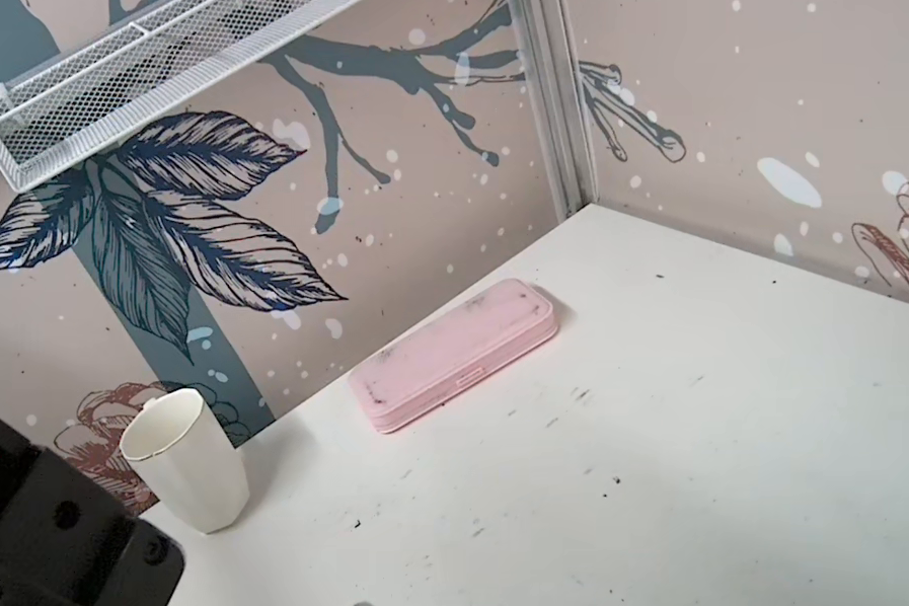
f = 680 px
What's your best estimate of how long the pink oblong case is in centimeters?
20.1 cm

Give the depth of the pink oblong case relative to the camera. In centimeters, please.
66.2 cm

